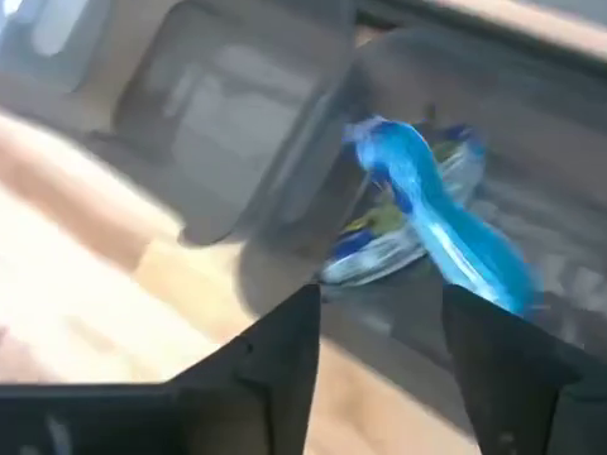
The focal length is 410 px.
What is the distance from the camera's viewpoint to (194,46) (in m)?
0.311

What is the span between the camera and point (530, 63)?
21.6 centimetres

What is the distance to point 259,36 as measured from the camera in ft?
0.952

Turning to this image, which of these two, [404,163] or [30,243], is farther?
[30,243]

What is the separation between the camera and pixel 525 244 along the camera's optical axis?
21.2cm

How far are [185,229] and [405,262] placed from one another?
15.9cm

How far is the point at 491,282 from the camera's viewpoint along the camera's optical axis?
16.7 centimetres

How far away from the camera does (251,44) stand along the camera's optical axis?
11.51 inches

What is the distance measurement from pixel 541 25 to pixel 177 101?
9.58 inches

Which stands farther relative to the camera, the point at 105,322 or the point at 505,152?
the point at 105,322

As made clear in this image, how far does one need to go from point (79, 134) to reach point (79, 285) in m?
0.119

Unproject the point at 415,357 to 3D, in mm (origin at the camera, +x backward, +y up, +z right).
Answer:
(-230, -74, 64)

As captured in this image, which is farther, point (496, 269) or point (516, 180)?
point (516, 180)

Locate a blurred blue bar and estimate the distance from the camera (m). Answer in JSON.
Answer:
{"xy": [443, 228], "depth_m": 0.181}

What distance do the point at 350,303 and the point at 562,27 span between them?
0.639 ft

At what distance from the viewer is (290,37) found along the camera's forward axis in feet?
0.919

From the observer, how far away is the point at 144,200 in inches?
12.29

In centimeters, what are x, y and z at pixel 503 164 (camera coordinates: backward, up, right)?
(-22.0, 3.5, 11.2)
